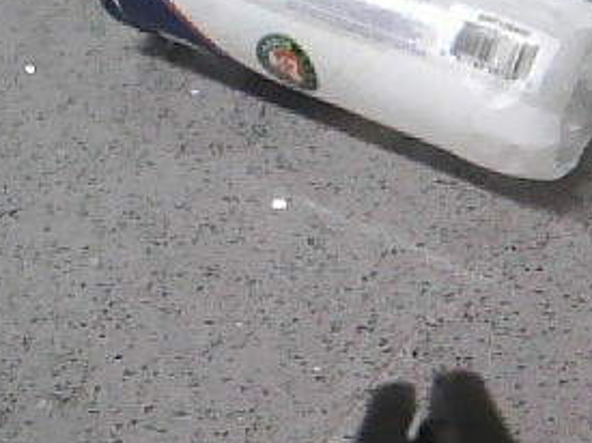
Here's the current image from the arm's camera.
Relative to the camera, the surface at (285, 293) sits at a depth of 39 cm.
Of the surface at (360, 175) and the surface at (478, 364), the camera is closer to the surface at (478, 364).
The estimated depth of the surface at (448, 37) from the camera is 38 cm.
